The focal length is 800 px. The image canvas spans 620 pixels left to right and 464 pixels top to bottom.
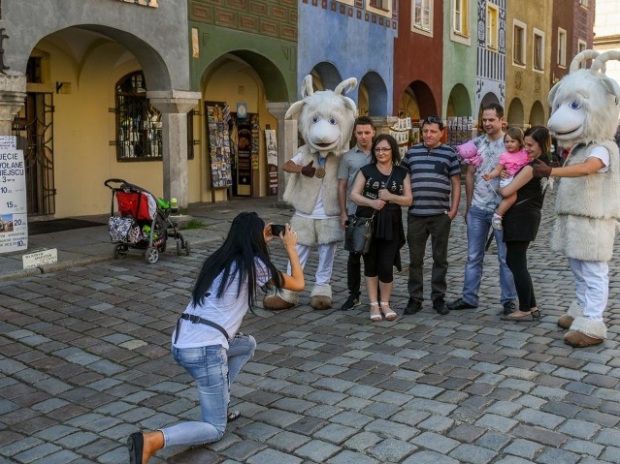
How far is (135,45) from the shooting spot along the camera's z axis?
12.6 m

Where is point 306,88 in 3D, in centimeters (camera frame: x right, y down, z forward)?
(-4, -146, 818)

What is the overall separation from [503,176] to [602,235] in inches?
41.4

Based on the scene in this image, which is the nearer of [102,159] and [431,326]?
[431,326]

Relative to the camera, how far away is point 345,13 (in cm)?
1772

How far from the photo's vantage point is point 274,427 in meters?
4.62

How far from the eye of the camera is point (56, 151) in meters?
14.3

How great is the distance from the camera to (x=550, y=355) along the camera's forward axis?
19.7 ft

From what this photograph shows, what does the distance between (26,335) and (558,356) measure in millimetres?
4232

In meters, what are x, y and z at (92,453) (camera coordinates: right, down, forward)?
(-1.16, 1.19, 4.30)

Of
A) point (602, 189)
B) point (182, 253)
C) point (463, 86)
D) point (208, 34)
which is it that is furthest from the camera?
point (463, 86)

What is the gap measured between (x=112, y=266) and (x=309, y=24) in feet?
27.8

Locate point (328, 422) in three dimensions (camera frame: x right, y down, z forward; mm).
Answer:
(107, 1110, 4666)

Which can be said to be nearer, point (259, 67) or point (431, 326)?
point (431, 326)

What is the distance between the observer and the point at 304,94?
8258 mm

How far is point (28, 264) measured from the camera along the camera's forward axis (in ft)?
30.0

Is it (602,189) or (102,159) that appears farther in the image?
(102,159)

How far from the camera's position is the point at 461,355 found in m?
6.00

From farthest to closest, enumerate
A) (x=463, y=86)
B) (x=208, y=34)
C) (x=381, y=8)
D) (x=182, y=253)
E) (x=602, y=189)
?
(x=463, y=86) → (x=381, y=8) → (x=208, y=34) → (x=182, y=253) → (x=602, y=189)

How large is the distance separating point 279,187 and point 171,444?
12.3 metres

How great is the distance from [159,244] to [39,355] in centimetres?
404

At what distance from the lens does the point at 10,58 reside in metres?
10.1

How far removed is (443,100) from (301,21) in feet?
25.5
